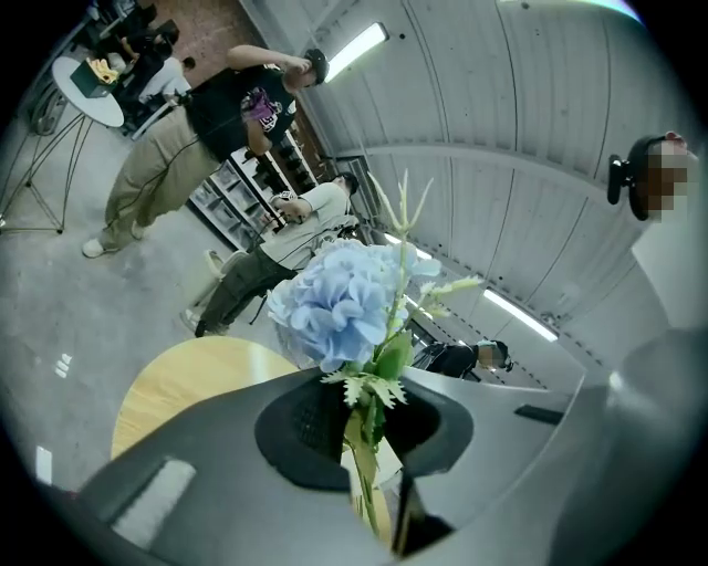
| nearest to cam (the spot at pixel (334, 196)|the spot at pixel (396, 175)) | The spot at pixel (334, 196) |
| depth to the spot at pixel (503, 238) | 1.64 meters |
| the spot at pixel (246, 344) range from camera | 0.38 meters |
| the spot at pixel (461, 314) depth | 3.73 meters |
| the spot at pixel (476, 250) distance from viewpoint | 2.18 meters |
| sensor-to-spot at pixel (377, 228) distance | 4.00 meters |
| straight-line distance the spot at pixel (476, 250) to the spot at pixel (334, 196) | 2.26 meters |
